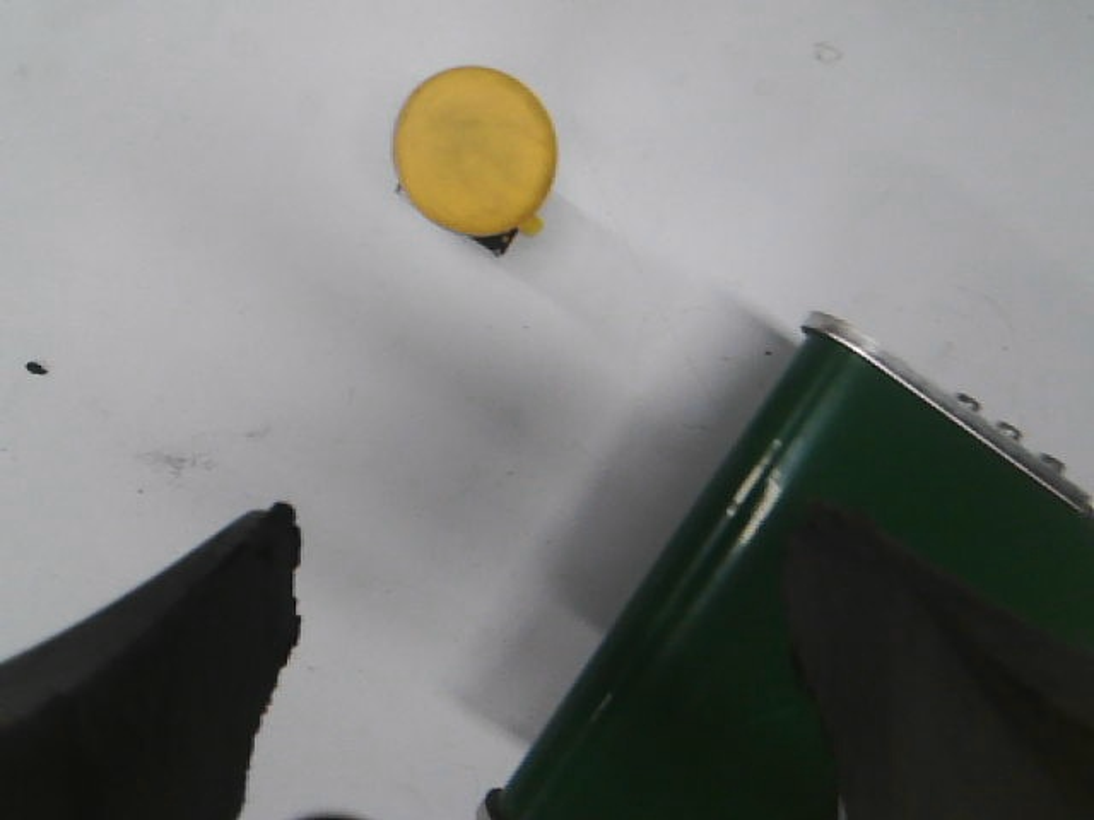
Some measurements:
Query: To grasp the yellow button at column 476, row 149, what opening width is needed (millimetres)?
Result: 38 mm
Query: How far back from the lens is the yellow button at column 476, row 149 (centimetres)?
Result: 19.5 cm
